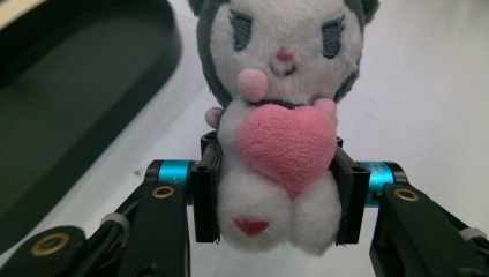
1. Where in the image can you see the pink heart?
(287, 146)
